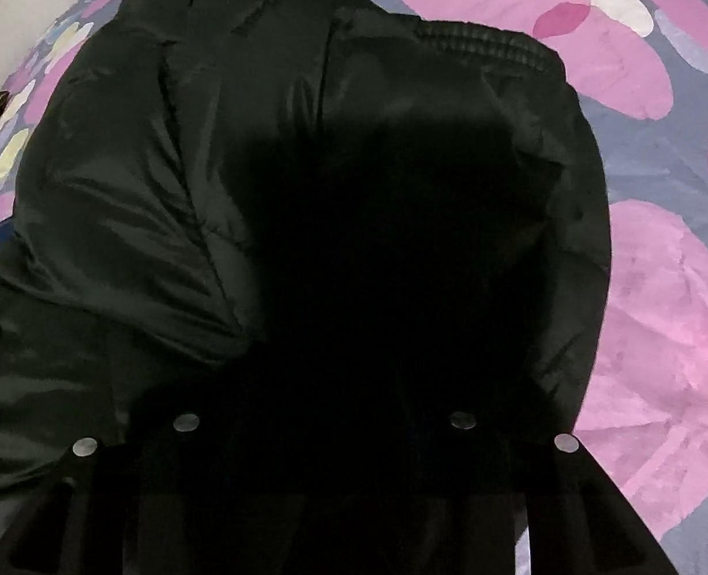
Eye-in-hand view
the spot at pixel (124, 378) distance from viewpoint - 0.103m
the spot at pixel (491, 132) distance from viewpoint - 0.114m
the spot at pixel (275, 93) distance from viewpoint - 0.114m
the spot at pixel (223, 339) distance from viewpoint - 0.111m
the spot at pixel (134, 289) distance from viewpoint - 0.105m
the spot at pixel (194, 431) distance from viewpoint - 0.075m
